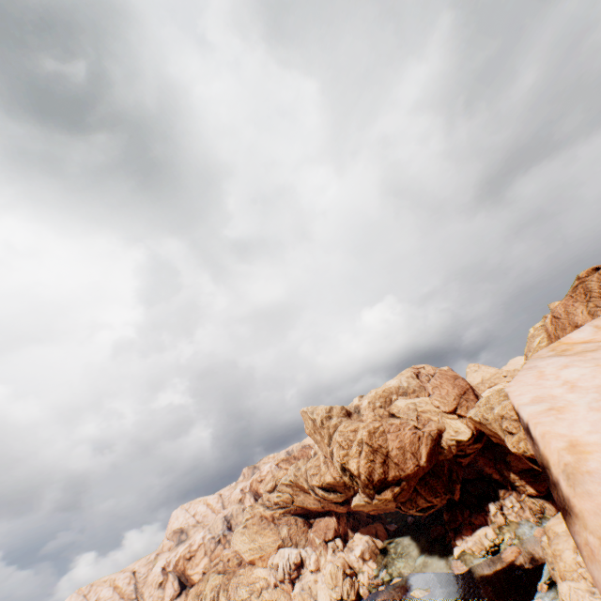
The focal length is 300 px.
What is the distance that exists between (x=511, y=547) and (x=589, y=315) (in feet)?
166

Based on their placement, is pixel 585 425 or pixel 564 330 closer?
pixel 585 425

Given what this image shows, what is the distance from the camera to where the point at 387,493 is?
65.5 meters

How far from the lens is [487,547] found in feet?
218

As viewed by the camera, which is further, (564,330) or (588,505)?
(564,330)

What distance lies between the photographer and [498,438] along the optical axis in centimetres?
6662

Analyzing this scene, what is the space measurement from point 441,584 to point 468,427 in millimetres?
32084

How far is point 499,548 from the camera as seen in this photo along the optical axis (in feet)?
214

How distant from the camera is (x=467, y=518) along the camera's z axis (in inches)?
2881

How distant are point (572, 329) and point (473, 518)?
168ft

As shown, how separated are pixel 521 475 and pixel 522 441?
3513cm

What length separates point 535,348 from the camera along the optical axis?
61.2 m

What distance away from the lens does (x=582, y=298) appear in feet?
179

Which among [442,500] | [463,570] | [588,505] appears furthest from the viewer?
[442,500]

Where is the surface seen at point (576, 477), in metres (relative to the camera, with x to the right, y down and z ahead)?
(3.78, 2.43, 4.12)

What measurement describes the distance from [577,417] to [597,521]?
1.68m

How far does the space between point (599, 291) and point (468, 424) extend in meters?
39.6

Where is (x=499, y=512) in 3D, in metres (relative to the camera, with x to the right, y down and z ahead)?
(47.01, 50.12, 71.12)

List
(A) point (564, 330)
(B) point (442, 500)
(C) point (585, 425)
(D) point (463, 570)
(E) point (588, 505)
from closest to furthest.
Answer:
(E) point (588, 505)
(C) point (585, 425)
(A) point (564, 330)
(D) point (463, 570)
(B) point (442, 500)

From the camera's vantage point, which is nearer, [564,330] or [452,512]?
[564,330]

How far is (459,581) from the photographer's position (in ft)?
199

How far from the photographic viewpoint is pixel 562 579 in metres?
41.8

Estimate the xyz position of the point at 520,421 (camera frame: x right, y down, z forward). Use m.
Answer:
(4.16, 2.28, 5.68)
